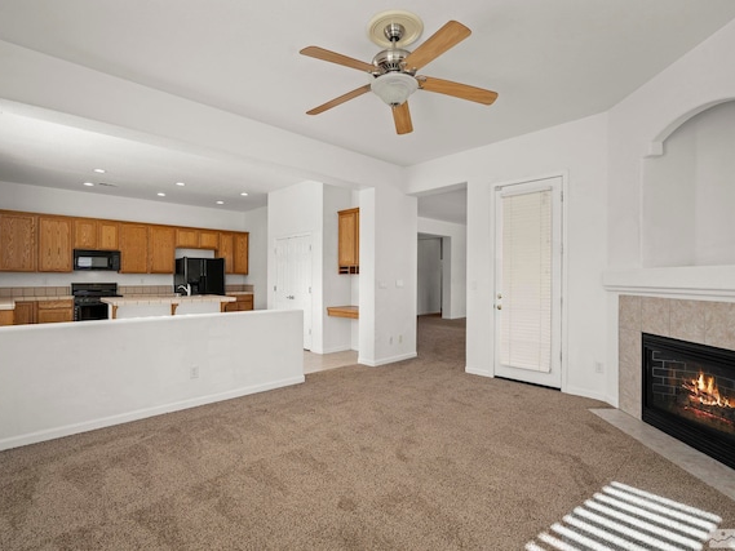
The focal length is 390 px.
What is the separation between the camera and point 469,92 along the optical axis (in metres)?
2.58

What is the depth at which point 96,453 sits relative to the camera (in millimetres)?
2630

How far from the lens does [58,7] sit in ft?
7.62

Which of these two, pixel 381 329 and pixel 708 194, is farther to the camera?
pixel 381 329

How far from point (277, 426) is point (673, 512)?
2.54 meters

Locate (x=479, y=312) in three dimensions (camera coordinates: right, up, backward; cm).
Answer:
(138, -46, -472)

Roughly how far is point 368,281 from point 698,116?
3.68m

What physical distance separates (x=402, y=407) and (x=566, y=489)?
5.21ft

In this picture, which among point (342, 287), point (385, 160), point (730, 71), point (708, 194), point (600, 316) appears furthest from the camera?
point (342, 287)

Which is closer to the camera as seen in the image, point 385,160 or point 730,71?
point 730,71

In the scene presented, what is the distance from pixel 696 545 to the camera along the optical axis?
1.68 metres

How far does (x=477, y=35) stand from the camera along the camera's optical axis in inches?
99.3

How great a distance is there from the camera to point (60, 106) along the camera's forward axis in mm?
2859

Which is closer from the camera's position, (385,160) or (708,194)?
(708,194)

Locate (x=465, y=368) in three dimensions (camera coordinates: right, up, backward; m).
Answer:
(1.25, -1.18, -4.90)

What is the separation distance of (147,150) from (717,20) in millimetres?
5338

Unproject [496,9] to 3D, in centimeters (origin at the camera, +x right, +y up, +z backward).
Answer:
(76, 157, -227)

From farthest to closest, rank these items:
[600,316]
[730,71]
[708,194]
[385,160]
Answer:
1. [385,160]
2. [600,316]
3. [708,194]
4. [730,71]

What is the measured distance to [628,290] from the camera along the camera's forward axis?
11.0 ft

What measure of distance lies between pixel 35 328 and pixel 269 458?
6.44 ft

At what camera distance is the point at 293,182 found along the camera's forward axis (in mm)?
6371

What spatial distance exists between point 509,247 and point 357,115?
2.24 meters

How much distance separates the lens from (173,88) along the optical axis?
328 cm
